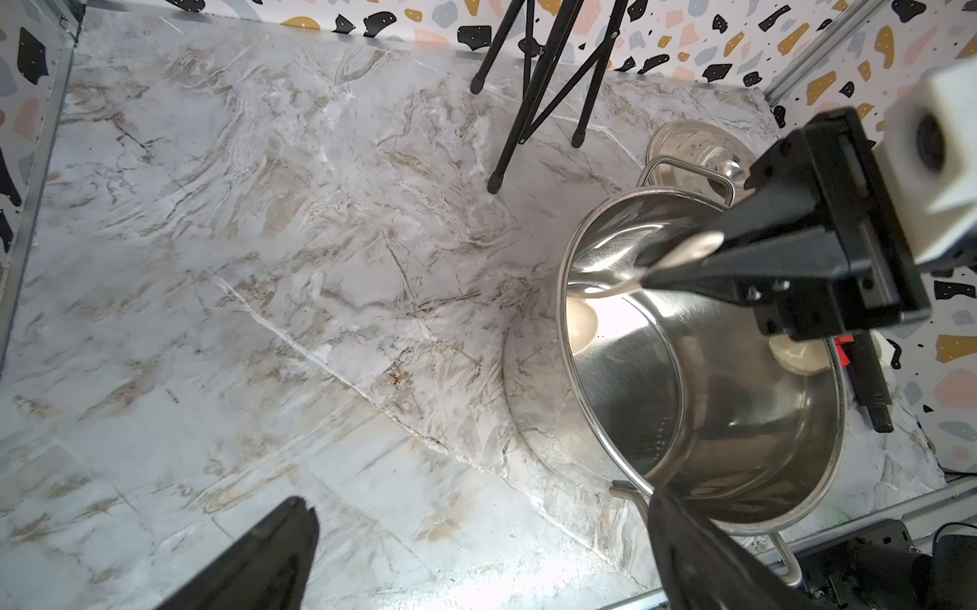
Query: Robot, how far forward along the gripper's pointing direction is the steel pot seen at (x=677, y=405) from your fingertips? No need to be exact.
Result: 278 mm
Query: Give the lateral move that would center the gripper on the steel pot seen at (x=677, y=405). No need to be exact.
Result: 247 mm to the right
